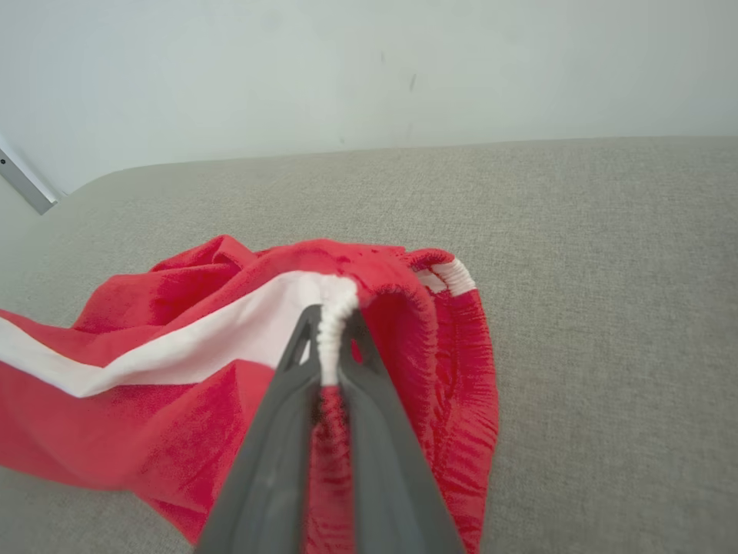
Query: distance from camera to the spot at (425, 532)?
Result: Approx. 52 millimetres.
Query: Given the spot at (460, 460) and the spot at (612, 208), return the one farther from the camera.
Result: The spot at (612, 208).
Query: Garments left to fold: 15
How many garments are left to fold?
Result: There are 15 garments left to fold.
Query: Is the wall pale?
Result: Yes, the wall is pale.
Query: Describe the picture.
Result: A gripper with two dark fingers is at a piece of red fabric with a white stripe, which lies on a grey textured surface in front of a pale wall.
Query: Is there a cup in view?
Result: No, there is no cup in view.
